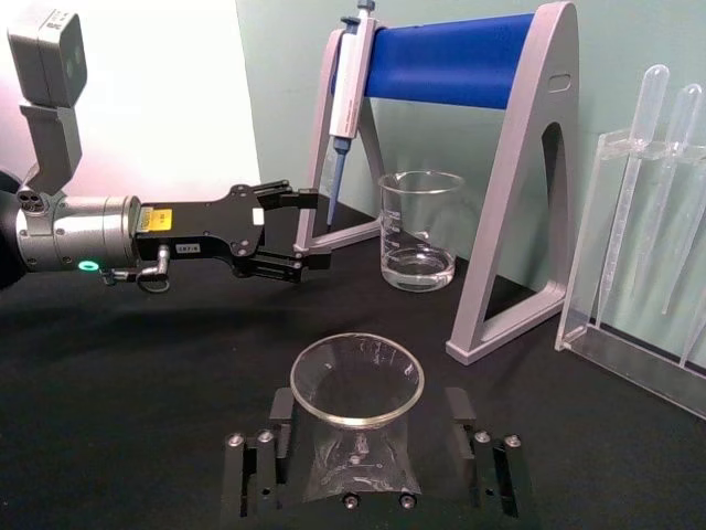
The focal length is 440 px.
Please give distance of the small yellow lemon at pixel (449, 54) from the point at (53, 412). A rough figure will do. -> I can't answer that: there isn't a small yellow lemon in the photo.
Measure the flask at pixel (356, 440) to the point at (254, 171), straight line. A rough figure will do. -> 0.98 m.
